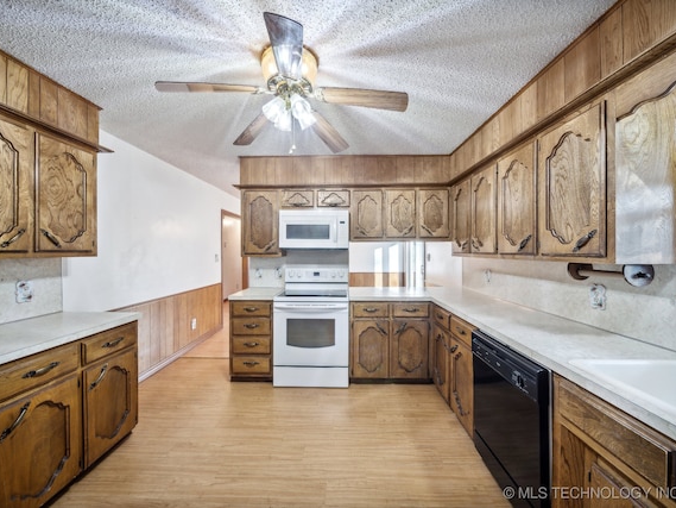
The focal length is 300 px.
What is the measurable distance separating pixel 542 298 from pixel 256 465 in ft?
7.21

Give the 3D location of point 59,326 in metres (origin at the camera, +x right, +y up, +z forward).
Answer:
(-1.59, -0.41, 1.72)

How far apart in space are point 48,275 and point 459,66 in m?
2.93

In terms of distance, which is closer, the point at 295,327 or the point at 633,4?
the point at 633,4

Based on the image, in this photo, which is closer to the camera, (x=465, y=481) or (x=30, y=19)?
(x=30, y=19)

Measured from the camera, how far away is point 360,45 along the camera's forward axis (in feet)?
4.79

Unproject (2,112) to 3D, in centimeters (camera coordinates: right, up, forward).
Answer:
(-172, 73, 155)

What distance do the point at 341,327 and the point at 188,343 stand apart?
7.10 ft

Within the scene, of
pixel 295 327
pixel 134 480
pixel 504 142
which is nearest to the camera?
pixel 134 480

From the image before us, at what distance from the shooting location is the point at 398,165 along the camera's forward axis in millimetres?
3213

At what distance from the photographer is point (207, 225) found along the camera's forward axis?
4.47 metres

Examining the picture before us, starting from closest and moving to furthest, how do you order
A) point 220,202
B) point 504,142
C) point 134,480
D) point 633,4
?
point 633,4 → point 134,480 → point 504,142 → point 220,202

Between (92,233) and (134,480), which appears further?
(92,233)

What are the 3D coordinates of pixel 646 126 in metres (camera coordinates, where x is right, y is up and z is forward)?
(1.19, 0.49, 1.15)

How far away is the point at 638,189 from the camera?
1192 mm

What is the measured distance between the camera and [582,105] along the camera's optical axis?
1401mm

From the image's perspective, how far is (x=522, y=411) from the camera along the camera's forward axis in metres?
1.41

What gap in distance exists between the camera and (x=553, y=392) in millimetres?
1254

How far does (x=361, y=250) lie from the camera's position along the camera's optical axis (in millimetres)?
3929

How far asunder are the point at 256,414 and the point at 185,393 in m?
0.81

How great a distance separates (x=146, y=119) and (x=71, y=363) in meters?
1.76

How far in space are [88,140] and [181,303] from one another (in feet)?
7.11

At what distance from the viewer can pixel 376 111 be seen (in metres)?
2.16
